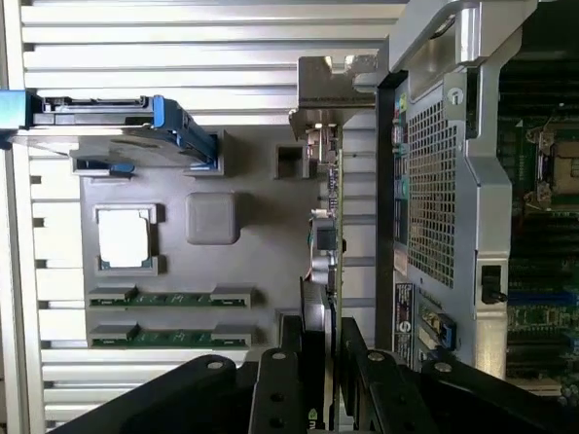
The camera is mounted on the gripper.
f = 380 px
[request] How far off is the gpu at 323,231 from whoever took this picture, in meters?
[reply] Approx. 0.149 meters
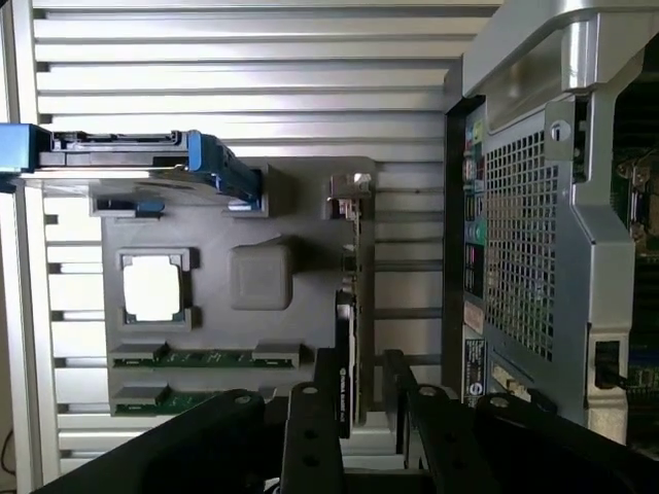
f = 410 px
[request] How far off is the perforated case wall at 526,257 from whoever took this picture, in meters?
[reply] Approx. 0.213 meters
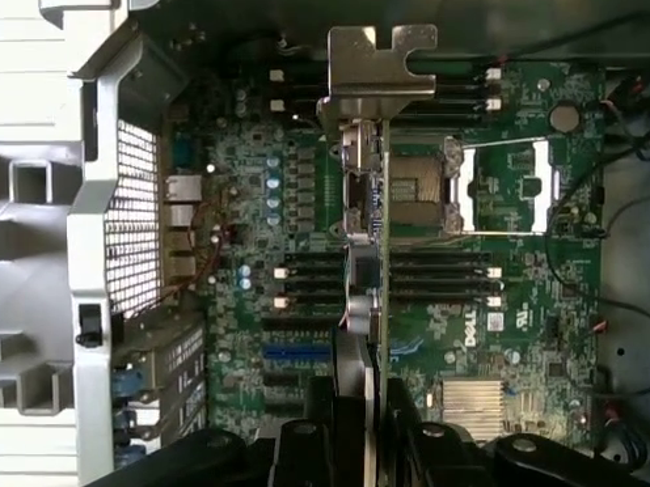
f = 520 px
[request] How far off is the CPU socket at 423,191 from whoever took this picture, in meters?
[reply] Approx. 0.366 meters
